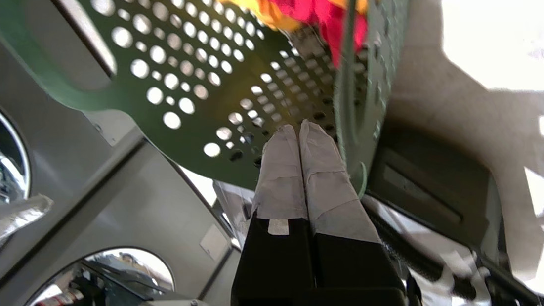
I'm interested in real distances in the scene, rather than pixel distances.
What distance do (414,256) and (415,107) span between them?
0.28 m

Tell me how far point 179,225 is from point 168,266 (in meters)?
0.17

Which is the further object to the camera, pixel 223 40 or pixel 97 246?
pixel 97 246

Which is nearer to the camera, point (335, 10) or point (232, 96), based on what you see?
point (335, 10)

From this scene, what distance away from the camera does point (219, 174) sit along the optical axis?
0.40m

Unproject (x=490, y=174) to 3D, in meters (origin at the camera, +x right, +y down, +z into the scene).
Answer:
(0.377, 0.036, 0.547)

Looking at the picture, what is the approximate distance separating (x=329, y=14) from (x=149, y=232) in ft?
3.65

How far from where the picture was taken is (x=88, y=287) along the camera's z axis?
547 mm

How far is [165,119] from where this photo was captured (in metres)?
0.42

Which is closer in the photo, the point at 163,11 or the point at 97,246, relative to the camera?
the point at 163,11

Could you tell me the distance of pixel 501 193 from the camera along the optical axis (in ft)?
2.02

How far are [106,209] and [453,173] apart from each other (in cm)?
101.1

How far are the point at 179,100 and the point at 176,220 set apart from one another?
98.0 cm

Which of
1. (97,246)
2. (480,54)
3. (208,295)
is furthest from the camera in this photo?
(208,295)

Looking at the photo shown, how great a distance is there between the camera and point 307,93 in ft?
1.53

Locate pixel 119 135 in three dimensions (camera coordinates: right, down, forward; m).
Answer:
(-0.509, -0.060, 1.051)

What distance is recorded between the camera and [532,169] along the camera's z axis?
0.55 metres

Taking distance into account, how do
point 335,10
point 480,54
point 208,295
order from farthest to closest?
point 208,295 → point 480,54 → point 335,10

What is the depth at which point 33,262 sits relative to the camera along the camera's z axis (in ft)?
2.92

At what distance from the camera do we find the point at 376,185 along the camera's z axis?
0.39 m

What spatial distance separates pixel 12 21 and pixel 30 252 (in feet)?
2.85

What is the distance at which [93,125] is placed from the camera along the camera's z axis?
0.98 metres

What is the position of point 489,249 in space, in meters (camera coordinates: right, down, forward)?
(0.293, 0.131, 0.430)
